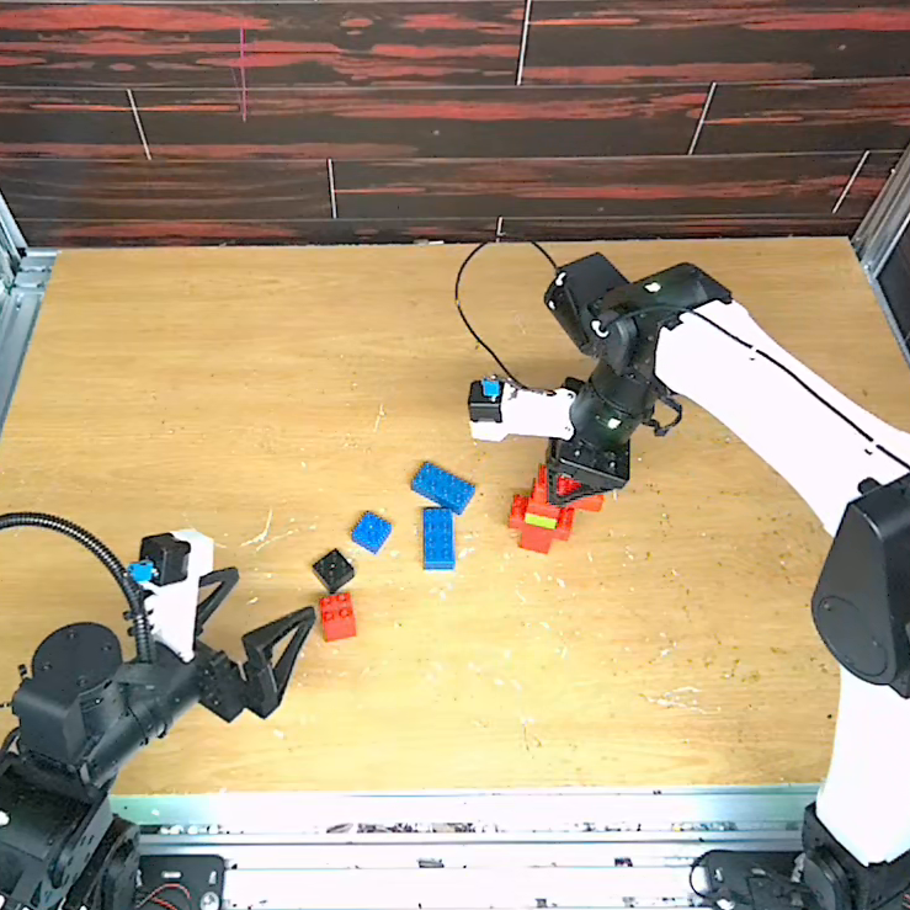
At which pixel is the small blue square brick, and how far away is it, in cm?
(368, 531), 95.4 cm
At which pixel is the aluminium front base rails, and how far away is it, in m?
(333, 893), 0.765 m
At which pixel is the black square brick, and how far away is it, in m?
(334, 569), 0.924 m
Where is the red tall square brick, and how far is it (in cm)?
(339, 613), 87.8 cm
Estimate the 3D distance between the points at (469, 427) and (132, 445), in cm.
45.0
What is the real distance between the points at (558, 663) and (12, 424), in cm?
68.0
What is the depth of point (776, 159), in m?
1.150
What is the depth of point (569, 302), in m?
0.755
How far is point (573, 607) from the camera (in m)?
0.921
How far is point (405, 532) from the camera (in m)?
0.978
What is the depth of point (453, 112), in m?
1.063
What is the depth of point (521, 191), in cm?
118.1
